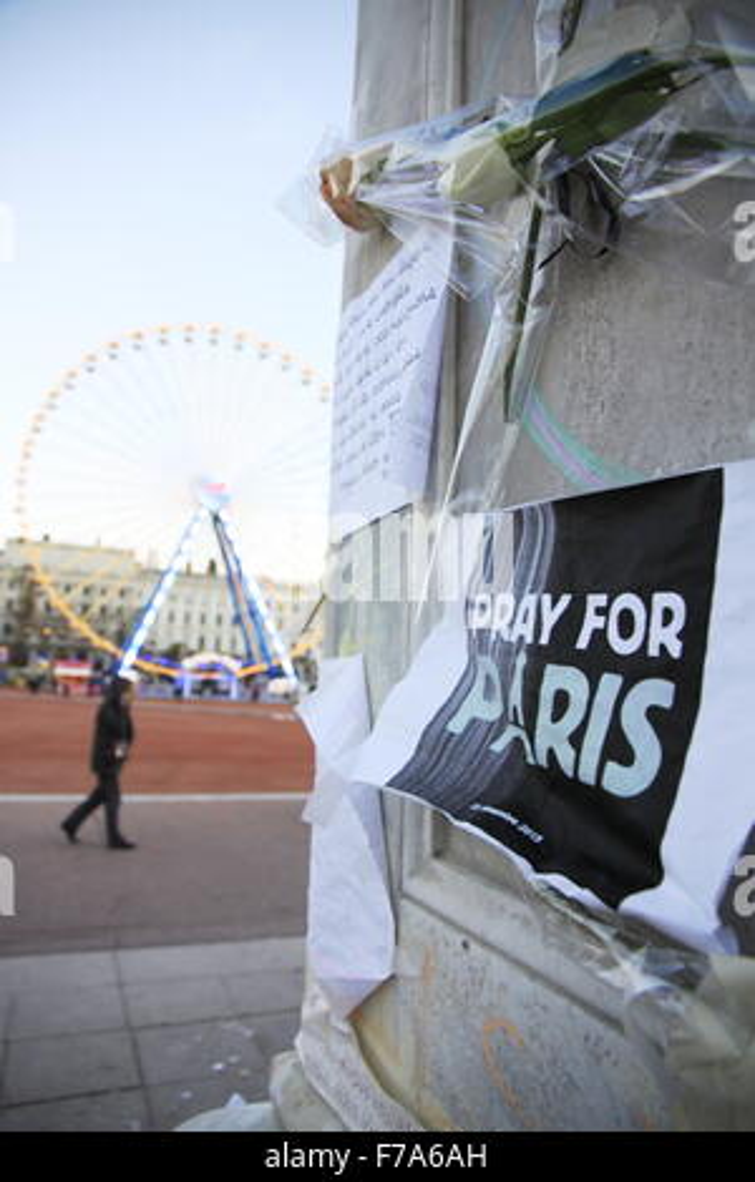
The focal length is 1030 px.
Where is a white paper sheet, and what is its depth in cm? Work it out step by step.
Location: (346, 846)
Opposite edges: (335, 660), (351, 1009)
Size in pixels = √((351 - 335)² + (1009 - 660)²) = 349 px
Actual size ≈ 29.3 cm
Depth = focal length × actual size / size in pixels = 1030 × 29.3 / 349 = 86.5 cm
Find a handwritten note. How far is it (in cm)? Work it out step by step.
Location: (388, 388)
Opposite edges: (358, 526), (419, 237)
Size in pixels = √((419 - 358)² + (526 - 237)²) = 295 px
Actual size ≈ 25.1 cm
Depth = focal length × actual size / size in pixels = 1030 × 25.1 / 295 = 87.6 cm
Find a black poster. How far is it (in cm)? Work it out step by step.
Location: (582, 682)
Opposite edges: (532, 863), (637, 486)
Size in pixels = √((637 - 532)² + (863 - 486)²) = 391 px
Actual size ≈ 23.5 cm
Depth = focal length × actual size / size in pixels = 1030 × 23.5 / 391 = 61.9 cm
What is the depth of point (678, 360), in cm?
62.5
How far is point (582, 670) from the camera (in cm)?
62.1
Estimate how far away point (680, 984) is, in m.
0.539
